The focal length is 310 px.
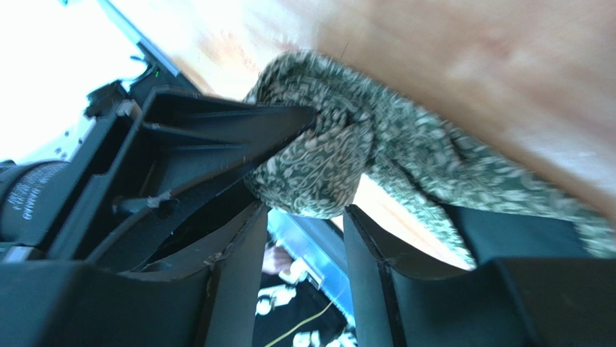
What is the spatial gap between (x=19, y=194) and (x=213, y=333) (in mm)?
122

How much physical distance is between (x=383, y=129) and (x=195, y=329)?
0.369 ft

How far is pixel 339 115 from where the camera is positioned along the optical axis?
0.480 ft

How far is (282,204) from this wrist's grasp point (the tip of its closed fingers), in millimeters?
11

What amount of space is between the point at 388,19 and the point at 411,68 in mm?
19

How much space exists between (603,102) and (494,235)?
0.249ft

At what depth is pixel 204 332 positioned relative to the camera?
6.3 cm

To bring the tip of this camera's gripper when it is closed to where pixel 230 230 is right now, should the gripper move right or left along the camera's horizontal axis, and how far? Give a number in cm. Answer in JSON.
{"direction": "left", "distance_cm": 2.4}

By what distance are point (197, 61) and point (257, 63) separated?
0.541ft

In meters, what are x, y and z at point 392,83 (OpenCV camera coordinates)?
(0.036, -0.035, 0.125)

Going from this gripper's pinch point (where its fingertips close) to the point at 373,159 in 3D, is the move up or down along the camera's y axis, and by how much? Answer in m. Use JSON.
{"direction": "up", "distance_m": 0.024}

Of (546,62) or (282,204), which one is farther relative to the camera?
(282,204)

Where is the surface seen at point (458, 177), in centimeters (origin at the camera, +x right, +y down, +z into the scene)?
(6.1, 0.2, 12.2)

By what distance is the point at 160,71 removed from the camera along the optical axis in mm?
530

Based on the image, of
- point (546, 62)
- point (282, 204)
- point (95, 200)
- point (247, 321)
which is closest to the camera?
point (546, 62)

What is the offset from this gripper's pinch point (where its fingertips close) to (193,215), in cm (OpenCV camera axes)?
(-5.7, 0.5, 1.3)

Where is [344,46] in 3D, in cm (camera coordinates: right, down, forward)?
(1.7, -5.4, 13.4)

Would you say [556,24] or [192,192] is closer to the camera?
[556,24]

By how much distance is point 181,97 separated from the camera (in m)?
0.16

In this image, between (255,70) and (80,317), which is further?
(255,70)

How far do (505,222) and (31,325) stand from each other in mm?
143

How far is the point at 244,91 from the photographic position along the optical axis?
0.29 meters

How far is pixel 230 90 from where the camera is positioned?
0.32 m

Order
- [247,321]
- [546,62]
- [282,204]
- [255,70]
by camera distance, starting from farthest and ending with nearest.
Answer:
[255,70] → [282,204] → [247,321] → [546,62]

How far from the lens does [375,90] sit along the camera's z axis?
0.432 ft

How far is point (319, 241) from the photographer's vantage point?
17.27 inches

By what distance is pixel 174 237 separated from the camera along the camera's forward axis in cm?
15.9
